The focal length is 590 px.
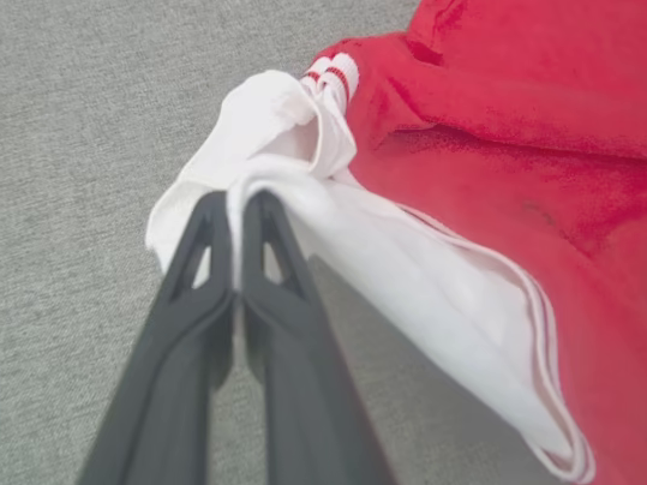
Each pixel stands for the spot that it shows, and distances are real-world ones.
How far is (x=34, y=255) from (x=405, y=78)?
0.153 m

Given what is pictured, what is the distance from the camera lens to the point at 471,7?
269 millimetres

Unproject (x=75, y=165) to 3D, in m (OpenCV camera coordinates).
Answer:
(-0.092, -0.029, 0.211)

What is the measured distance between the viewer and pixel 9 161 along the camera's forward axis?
0.683ft

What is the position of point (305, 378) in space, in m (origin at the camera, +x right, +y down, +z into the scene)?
(-0.002, 0.015, 0.070)

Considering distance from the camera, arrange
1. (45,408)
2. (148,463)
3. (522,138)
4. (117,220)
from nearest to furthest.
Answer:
(148,463) < (45,408) < (117,220) < (522,138)

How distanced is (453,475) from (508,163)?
115 mm

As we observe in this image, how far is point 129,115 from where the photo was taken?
22.2cm

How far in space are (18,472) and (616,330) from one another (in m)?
0.193

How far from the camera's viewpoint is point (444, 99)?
0.231 metres

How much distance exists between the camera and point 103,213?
0.677 feet

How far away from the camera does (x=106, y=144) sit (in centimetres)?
21.6

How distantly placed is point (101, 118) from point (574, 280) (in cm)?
18.2

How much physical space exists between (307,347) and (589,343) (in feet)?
0.522

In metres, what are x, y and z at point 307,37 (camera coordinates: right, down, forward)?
(-0.006, -0.089, 0.247)

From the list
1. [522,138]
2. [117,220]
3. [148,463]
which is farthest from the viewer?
[522,138]

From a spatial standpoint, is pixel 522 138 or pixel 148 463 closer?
pixel 148 463

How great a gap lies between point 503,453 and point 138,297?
5.17 inches

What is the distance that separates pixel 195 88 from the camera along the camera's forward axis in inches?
9.08

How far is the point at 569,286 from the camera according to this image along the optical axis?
8.34 inches

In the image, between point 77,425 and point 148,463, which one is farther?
point 77,425

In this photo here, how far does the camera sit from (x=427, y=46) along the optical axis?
0.248 m

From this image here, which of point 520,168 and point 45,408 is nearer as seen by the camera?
point 45,408
